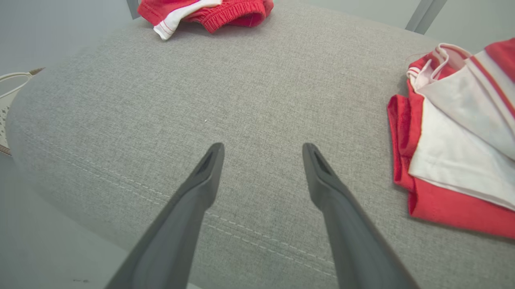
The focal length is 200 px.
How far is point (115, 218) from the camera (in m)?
0.166
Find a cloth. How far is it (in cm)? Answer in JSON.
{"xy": [460, 161], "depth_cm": 14.0}
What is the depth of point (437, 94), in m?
0.162
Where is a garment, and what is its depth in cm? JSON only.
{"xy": [215, 13], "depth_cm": 23.0}
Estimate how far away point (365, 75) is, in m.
0.221
